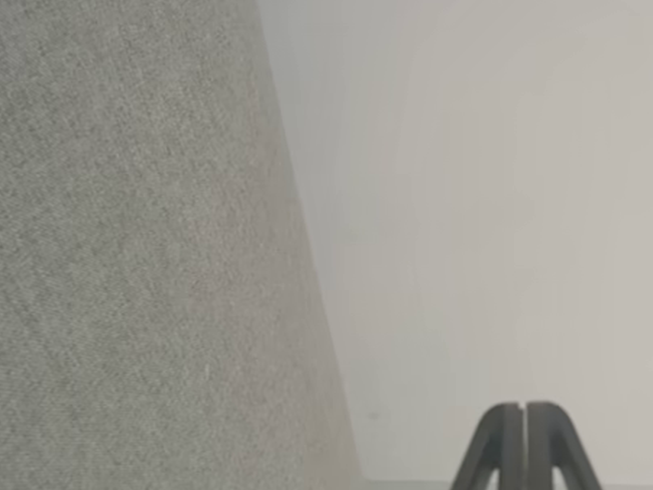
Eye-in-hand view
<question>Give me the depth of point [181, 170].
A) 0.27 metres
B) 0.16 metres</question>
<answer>A</answer>
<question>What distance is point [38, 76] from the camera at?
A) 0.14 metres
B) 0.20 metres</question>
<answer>B</answer>
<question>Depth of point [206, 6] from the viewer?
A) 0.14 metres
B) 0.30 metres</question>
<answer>B</answer>
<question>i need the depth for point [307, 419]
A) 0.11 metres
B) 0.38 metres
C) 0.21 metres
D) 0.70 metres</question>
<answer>B</answer>
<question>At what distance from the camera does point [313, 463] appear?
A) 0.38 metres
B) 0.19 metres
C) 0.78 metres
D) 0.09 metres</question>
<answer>A</answer>
